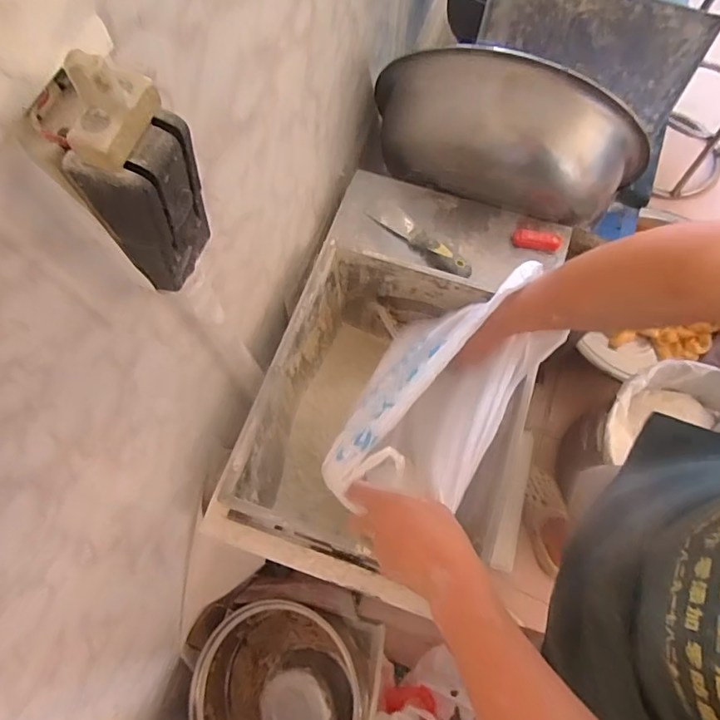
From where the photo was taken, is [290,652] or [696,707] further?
[290,652]

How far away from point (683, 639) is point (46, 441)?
0.489 meters

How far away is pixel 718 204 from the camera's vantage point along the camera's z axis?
166.9cm

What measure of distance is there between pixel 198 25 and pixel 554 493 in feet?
4.041

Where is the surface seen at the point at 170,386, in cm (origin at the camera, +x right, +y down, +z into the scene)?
(-19.8, 2.7, 54.0)

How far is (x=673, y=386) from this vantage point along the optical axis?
3.964 ft

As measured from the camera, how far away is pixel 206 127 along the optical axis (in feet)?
1.460

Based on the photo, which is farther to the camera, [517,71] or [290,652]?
[290,652]

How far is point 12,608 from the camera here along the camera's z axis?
1.324 ft

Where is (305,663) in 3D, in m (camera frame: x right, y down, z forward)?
(-0.090, 0.505, 0.859)

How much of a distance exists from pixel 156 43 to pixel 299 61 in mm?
268

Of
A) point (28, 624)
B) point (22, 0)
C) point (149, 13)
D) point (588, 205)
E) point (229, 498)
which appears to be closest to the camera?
point (22, 0)

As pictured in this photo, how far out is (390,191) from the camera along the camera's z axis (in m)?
0.839

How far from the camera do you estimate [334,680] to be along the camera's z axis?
2.795 feet

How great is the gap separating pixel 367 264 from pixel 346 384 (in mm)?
232

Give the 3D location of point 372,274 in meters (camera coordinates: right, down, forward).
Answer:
(0.019, -0.127, 0.773)

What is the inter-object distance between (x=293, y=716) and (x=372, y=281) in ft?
2.296

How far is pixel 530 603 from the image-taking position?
1243 mm

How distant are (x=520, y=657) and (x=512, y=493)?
972 mm

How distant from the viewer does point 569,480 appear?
1295 mm

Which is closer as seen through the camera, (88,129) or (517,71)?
(88,129)

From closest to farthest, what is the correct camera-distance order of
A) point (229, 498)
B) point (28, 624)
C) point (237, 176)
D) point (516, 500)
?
point (28, 624)
point (237, 176)
point (229, 498)
point (516, 500)

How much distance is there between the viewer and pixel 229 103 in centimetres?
46.1
